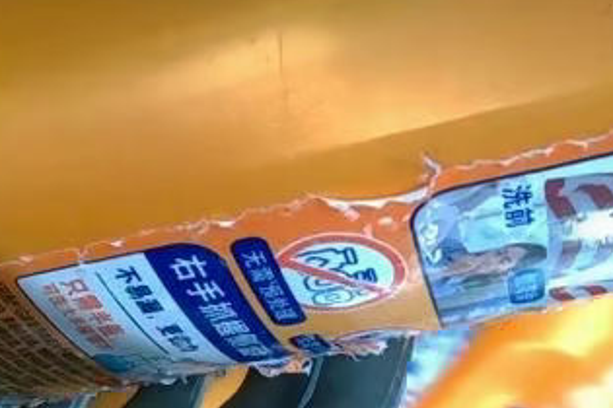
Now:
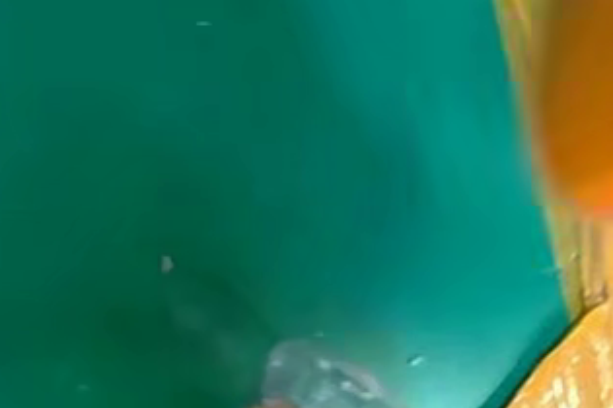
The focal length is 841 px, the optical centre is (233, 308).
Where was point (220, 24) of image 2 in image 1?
out of view
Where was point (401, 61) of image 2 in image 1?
out of view
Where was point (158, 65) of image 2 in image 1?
out of view
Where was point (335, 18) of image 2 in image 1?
out of view
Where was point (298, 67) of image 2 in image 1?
out of view
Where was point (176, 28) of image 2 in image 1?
out of view
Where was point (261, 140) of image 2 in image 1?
out of view
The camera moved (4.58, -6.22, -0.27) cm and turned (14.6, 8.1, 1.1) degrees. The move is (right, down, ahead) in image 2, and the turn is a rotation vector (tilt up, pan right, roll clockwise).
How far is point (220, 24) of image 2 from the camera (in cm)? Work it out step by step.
Same point in image 1: out of view, so can't triangulate
Depth by eye ~ 26.2 cm
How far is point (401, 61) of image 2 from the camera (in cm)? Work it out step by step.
Same point in image 1: out of view, so can't triangulate
Depth by eye ~ 31.6 cm
